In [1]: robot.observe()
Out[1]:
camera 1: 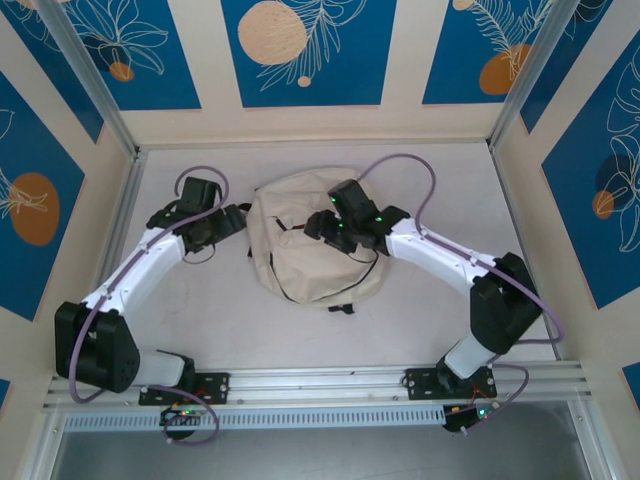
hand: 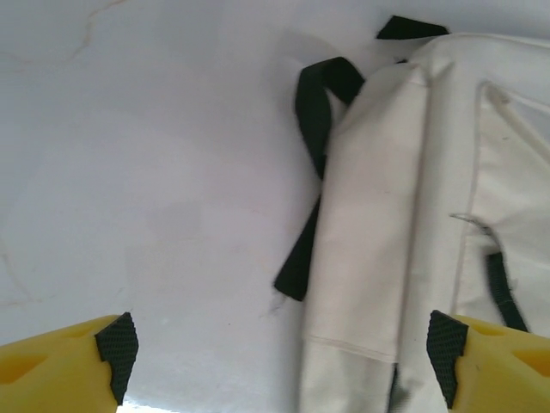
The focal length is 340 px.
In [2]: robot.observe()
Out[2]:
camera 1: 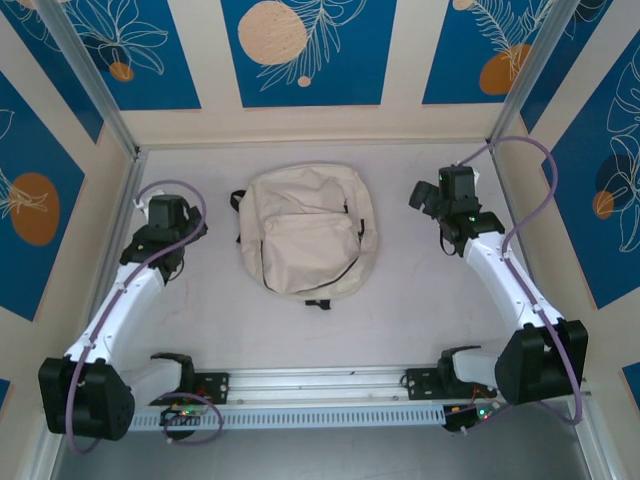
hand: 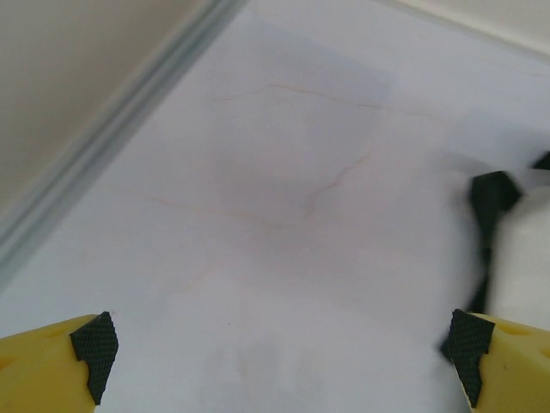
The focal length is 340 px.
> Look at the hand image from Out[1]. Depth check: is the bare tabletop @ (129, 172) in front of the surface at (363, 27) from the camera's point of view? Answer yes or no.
yes
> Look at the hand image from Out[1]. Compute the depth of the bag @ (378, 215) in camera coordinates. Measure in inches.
The bag @ (378, 215) sits about 8.0 in away.
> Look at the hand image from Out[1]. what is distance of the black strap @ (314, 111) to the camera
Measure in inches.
Maybe 8.1 in.
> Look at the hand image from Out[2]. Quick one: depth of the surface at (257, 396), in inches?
Estimated at 9.3 in.
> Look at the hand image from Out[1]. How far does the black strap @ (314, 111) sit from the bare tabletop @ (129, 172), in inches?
Close to 4.8 in.
